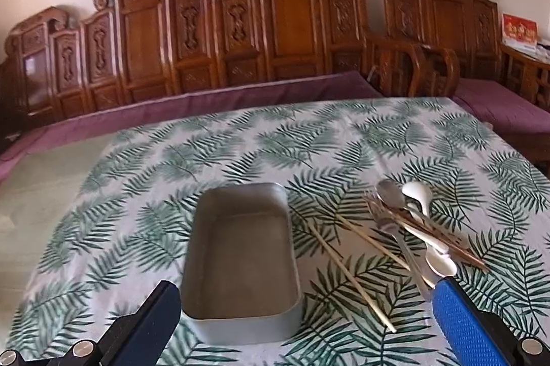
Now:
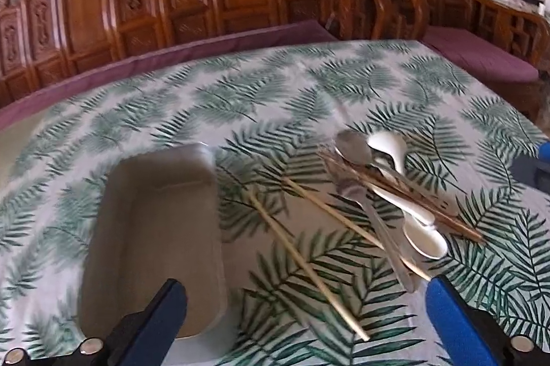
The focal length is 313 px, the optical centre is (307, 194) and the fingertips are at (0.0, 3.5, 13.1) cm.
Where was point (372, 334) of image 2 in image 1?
[398, 328]
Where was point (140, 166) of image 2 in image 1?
[221, 197]
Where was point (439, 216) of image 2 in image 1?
[453, 248]
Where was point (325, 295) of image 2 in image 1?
[365, 300]
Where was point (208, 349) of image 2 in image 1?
[278, 333]
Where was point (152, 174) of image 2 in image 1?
[231, 204]
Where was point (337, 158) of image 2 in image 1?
[378, 202]
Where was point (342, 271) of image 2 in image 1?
[379, 284]
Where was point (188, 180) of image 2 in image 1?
[260, 210]
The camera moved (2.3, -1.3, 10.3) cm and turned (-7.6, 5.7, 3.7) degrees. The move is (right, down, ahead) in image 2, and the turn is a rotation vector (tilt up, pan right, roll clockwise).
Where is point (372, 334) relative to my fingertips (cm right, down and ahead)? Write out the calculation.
Same point in image 1: (398, 328)
Lens distortion: too large to triangulate
Depth by eye ≈ 22.5 cm
Right of the camera ≈ 5.2 cm
Down from the camera ≈ 11.1 cm
From the fingertips = (right, down, depth) − fingertips = (5.2, 11.1, 22.5) − (0.0, 3.5, 13.1) = (5.2, 7.6, 9.4) cm
Would closing now pinch that exact spot? no
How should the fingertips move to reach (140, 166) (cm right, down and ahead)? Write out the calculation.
Same point in image 1: (221, 197)
Lens distortion: too large to triangulate
Depth by eye ≈ 31.1 cm
Right of the camera ≈ -18.5 cm
Down from the camera ≈ -3.1 cm
From the fingertips = (right, down, depth) − fingertips = (-18.5, -3.1, 31.1) − (0.0, 3.5, 13.1) = (-18.5, -6.6, 18.0) cm
Would closing now pinch that exact spot? no
